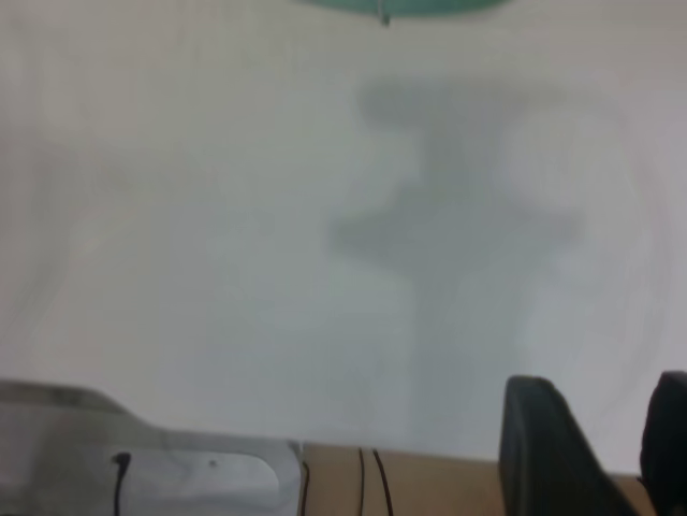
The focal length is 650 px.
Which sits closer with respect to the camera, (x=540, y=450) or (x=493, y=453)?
(x=540, y=450)

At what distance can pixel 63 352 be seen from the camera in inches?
17.64

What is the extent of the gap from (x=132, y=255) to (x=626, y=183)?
0.332 m

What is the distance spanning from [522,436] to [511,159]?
35.0cm

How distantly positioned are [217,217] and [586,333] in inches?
10.43

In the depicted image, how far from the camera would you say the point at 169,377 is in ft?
1.485

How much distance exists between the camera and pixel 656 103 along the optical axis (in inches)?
16.87

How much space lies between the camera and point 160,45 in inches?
16.31

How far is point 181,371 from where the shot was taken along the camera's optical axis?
452 millimetres

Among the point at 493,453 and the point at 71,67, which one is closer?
the point at 71,67

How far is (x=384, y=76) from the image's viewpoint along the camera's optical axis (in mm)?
421

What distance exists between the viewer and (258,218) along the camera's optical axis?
43.5cm

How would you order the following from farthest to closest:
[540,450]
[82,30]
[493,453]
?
[493,453] > [82,30] > [540,450]

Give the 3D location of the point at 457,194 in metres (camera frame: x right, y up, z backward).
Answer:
(0.080, 0.046, -0.436)

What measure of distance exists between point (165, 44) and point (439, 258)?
22.4 cm

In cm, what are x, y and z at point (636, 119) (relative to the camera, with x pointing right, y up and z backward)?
(19.5, 9.4, -43.0)

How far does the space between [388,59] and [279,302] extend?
0.573ft

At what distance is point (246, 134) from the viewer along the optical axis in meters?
0.425

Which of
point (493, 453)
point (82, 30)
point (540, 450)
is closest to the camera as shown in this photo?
point (540, 450)

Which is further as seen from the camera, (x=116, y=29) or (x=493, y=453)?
(x=493, y=453)

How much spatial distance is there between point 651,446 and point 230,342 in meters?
0.350

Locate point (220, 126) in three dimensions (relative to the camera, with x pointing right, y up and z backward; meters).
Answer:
(-0.076, 0.089, -0.424)

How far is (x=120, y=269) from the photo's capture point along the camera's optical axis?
439mm
